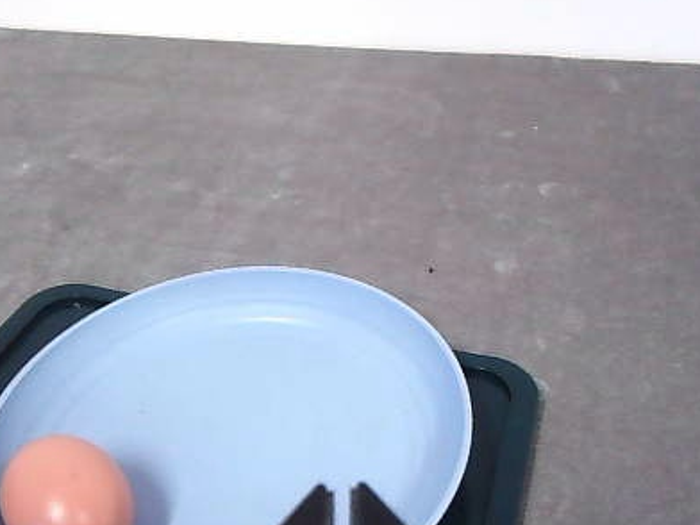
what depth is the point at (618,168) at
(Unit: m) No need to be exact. 0.53 meters
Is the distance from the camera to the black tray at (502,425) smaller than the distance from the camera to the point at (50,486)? no
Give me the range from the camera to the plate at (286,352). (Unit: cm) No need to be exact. 38 centimeters
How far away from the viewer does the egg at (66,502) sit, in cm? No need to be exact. 28 centimeters
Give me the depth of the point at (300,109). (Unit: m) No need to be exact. 0.61 meters
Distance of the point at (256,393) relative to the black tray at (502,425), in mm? 111 millimeters
